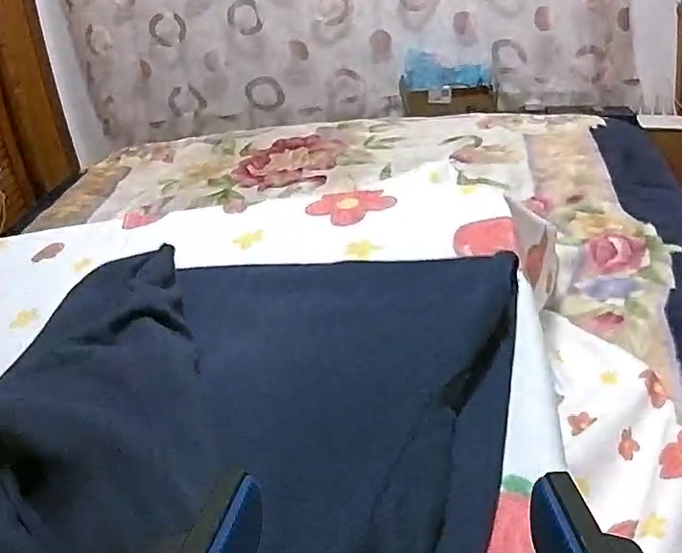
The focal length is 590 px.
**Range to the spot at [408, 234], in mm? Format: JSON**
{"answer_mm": 390}

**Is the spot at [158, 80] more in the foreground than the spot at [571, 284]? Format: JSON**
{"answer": false}

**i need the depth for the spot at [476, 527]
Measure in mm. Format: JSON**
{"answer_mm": 182}

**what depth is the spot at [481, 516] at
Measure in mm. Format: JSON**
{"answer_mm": 186}

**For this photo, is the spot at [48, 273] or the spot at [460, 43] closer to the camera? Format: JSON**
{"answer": "spot at [48, 273]"}

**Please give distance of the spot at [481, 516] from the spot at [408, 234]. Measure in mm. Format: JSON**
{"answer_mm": 232}

